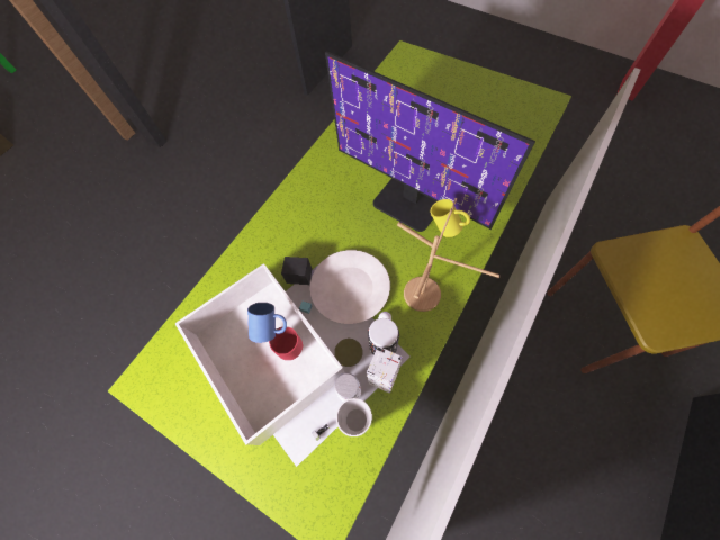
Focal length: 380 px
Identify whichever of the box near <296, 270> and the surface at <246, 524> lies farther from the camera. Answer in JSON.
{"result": "surface at <246, 524>"}
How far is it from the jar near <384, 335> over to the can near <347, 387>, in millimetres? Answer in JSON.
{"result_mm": 164}
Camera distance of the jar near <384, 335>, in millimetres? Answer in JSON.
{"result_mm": 997}
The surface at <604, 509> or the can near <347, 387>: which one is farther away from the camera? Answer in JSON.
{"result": "surface at <604, 509>"}
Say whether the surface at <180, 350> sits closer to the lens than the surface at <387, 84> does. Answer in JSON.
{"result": false}
